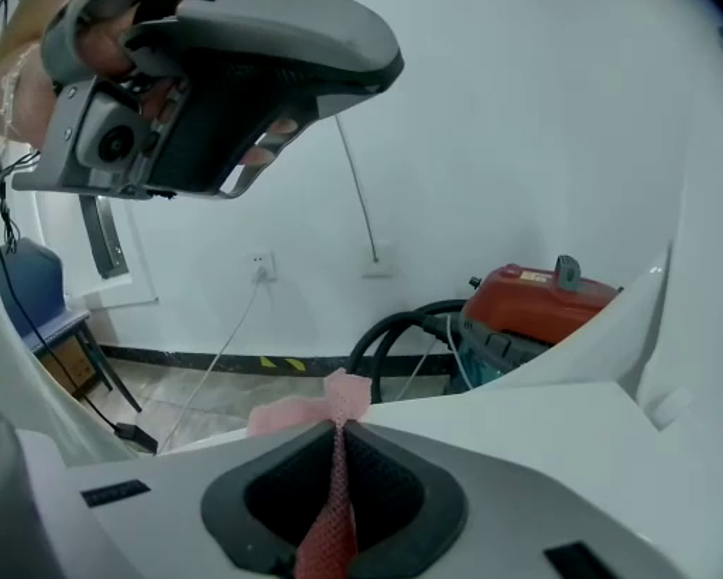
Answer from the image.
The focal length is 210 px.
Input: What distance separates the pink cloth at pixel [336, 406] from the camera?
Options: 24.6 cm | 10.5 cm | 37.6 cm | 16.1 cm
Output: 10.5 cm
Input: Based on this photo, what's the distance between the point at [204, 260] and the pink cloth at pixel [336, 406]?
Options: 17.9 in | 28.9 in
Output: 28.9 in
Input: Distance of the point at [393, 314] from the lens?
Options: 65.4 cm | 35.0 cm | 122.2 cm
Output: 65.4 cm
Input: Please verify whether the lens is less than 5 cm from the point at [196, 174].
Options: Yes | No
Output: No
